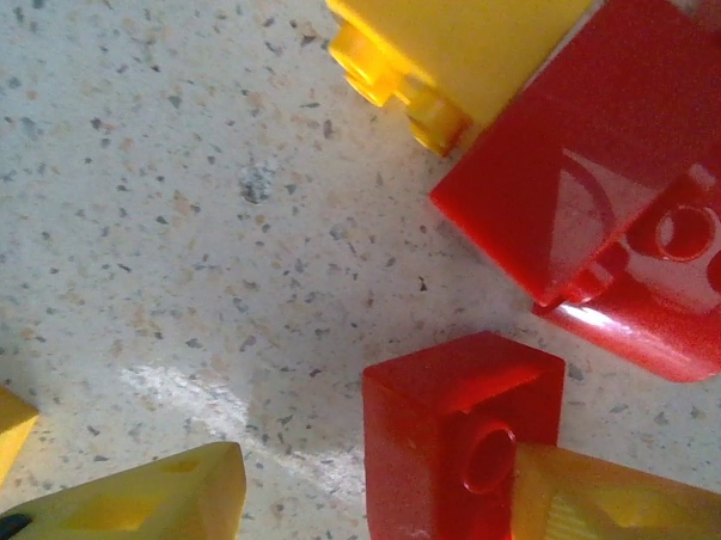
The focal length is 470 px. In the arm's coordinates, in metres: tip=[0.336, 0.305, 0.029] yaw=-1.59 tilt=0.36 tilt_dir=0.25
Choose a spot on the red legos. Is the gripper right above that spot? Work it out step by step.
Red legos: pixel (459, 459)
Where the gripper would land: (372, 465)
Gap right in the picture ≈ 0.016 m
Gap up in the picture ≈ 0.009 m
Picture right, in the arm's axes = (cos(yaw), sin(yaw)) = (cos(-1.59), sin(-1.59)) = (-0.019, -1.000)
Picture up, in the arm's axes = (-sin(yaw), cos(yaw)) = (1.000, -0.019)
Move = gap right · picture right + gap up · picture up = 0.016 · (-0.019, -1.000) + 0.009 · (1.000, -0.019) = (0.009, -0.016) m
Target = tip + move = (0.336, 0.305) + (0.009, -0.016) = (0.345, 0.289) m
Distance to move = √(0.009² + (-0.016)²) = 0.018 m
Lined up (within 0.02 m)? 0.018 < 0.02, so yes
